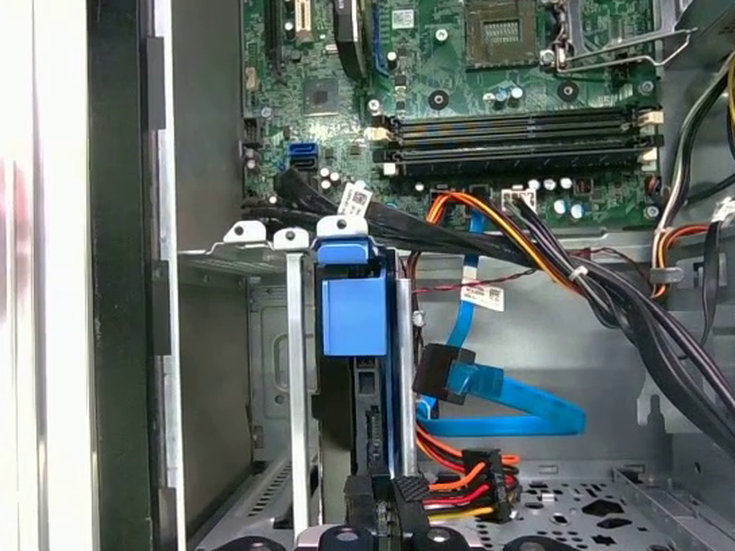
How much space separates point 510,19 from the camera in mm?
326

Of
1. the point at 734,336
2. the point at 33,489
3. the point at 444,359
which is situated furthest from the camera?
the point at 33,489

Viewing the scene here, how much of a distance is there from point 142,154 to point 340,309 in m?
0.08

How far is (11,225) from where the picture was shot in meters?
0.37

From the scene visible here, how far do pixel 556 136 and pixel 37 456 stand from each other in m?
0.40

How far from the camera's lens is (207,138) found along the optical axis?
0.859 feet

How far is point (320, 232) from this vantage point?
0.18m

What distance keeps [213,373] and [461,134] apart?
19.4cm

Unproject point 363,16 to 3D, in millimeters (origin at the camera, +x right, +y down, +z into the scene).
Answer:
(-2, -129, 271)

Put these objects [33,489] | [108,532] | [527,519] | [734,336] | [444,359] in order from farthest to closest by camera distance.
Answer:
[33,489] → [734,336] → [527,519] → [108,532] → [444,359]

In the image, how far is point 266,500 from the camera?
25.1cm

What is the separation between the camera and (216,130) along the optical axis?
0.28 metres

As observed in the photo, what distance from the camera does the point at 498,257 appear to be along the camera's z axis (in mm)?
273

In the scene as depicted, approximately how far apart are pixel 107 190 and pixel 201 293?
0.09m

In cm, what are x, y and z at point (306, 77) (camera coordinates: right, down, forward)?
(-3.8, -12.3, 33.5)

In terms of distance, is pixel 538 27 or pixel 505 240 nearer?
pixel 505 240

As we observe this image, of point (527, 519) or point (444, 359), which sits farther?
point (527, 519)

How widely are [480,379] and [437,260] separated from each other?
0.666ft

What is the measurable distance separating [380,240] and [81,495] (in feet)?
0.92

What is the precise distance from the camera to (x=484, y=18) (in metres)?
0.33

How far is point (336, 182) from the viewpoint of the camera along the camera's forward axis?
0.33m

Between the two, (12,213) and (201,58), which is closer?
(201,58)

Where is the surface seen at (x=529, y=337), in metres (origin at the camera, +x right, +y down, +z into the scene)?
(0.100, 0.039, 0.334)
